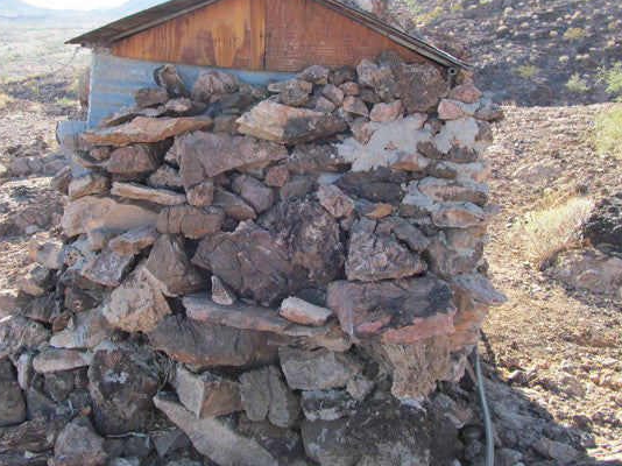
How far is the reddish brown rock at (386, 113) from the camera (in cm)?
363.3
